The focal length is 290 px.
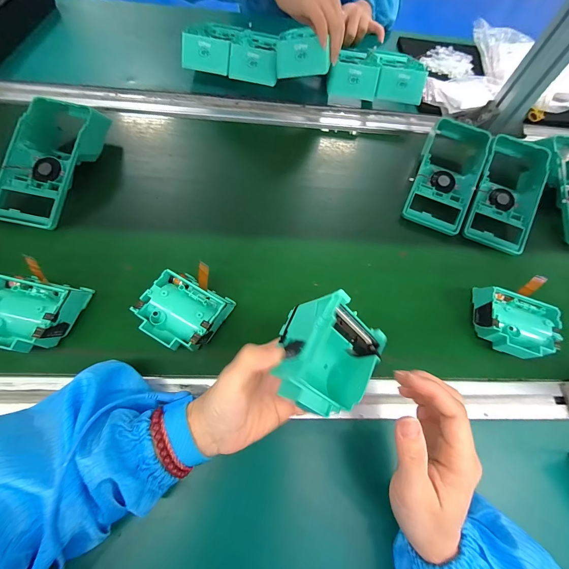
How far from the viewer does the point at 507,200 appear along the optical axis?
0.41m

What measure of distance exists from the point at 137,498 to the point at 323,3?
58.1 centimetres

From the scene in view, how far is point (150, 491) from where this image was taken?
20.9cm

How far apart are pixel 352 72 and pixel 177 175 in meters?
0.32

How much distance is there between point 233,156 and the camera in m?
0.46

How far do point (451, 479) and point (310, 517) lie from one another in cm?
29.5

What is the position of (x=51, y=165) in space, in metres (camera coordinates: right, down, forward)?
(-0.299, -0.152, 0.367)

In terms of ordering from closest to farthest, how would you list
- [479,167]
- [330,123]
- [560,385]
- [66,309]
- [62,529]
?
1. [62,529]
2. [66,309]
3. [560,385]
4. [479,167]
5. [330,123]

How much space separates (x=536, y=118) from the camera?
0.51 meters

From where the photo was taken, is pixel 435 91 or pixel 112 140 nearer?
pixel 112 140

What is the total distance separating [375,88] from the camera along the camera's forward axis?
0.47 metres

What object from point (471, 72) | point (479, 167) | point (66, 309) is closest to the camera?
point (66, 309)

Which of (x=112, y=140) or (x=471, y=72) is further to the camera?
(x=471, y=72)

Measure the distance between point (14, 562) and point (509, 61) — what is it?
919 millimetres

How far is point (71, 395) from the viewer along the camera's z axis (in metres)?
0.21

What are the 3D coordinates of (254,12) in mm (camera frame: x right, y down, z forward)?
(-71, -650, 685)

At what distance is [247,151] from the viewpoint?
1.541ft

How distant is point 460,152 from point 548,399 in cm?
39.7

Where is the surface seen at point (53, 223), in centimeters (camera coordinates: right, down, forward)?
(-28.2, -7.4, 34.9)

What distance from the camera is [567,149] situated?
0.47 meters

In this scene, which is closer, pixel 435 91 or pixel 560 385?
pixel 560 385

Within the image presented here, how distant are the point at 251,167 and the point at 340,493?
50.8 cm

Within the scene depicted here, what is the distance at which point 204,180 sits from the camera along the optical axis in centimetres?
45.5
